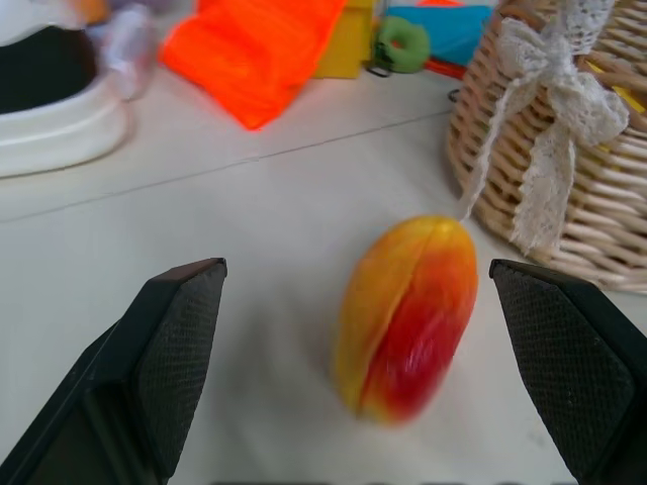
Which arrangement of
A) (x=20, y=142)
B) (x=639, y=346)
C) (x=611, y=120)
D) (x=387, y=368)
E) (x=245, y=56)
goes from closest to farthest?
(x=639, y=346)
(x=387, y=368)
(x=611, y=120)
(x=20, y=142)
(x=245, y=56)

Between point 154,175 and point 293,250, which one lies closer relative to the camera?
point 293,250

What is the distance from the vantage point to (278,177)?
10.54 inches

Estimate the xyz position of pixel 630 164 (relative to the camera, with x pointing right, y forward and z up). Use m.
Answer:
(0.127, 0.162, 0.033)

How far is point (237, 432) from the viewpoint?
15.7cm

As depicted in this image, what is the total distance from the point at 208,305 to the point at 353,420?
0.101m

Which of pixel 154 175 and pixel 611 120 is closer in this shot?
pixel 611 120

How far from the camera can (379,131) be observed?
30.9 cm

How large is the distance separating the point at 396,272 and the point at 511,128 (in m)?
0.102

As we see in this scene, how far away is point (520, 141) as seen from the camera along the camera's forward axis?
7.45 inches

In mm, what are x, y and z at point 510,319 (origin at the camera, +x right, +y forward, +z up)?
(45, 95, -18)

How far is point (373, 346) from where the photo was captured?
131 mm

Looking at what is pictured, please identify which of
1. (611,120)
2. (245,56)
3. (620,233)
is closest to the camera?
(611,120)

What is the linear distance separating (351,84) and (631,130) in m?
0.245

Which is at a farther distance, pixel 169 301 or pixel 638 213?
pixel 638 213

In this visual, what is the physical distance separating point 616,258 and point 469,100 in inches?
4.60

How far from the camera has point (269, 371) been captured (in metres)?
0.175

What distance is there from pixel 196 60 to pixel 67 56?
108mm

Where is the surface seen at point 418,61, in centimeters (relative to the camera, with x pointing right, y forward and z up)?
(8.9, 37.0, 17.1)

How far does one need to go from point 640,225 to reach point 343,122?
20.8 centimetres

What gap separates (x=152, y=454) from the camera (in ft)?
0.212

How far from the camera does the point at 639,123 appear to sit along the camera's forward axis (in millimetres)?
152

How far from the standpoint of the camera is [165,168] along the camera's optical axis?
26.8 cm
